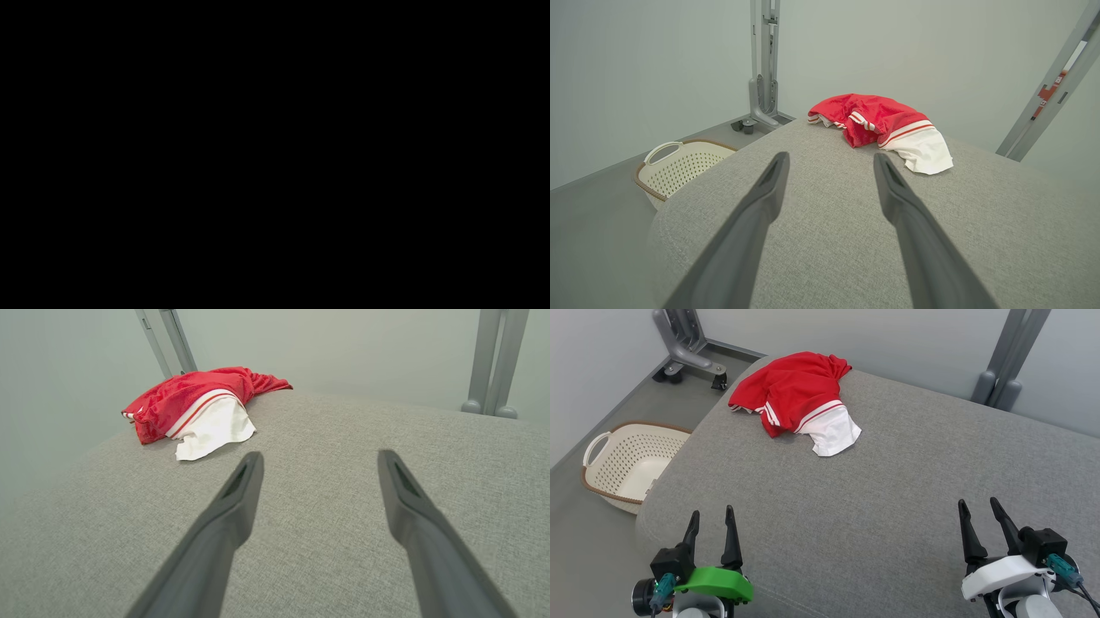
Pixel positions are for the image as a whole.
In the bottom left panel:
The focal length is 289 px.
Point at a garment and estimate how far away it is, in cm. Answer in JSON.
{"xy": [193, 405], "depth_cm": 40.2}
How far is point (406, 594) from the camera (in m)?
0.185
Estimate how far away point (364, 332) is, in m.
0.701
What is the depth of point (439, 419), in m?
0.366
